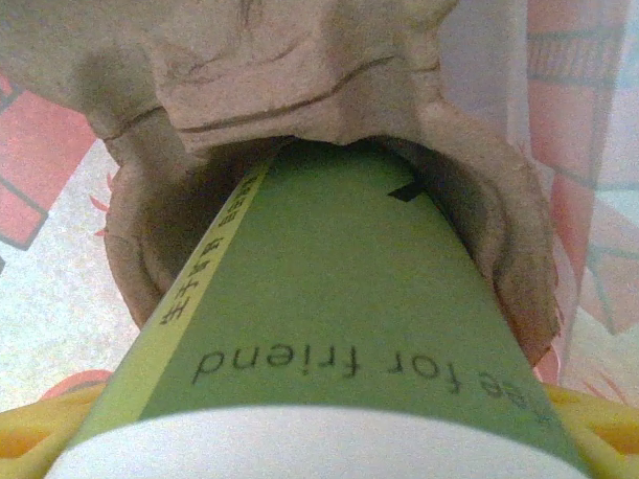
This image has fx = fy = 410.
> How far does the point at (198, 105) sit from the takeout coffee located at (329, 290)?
The segment joining the takeout coffee located at (329, 290) and the point at (198, 105) has a length of 4.9 centimetres.
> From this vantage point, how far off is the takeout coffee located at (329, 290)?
Looking through the camera, the takeout coffee located at (329, 290) is about 6.0 centimetres away.
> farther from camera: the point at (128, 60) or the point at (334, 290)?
Between the point at (128, 60) and the point at (334, 290), the greater distance from the camera belongs to the point at (128, 60).
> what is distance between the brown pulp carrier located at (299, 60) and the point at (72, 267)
From the brown pulp carrier located at (299, 60) to the point at (72, 267) it is 12.8 centimetres.
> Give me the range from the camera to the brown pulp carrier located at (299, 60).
The picture puts the brown pulp carrier located at (299, 60) at a depth of 7.7 centimetres.
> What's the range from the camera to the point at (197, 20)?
The depth of the point at (197, 20) is 7.9 centimetres.
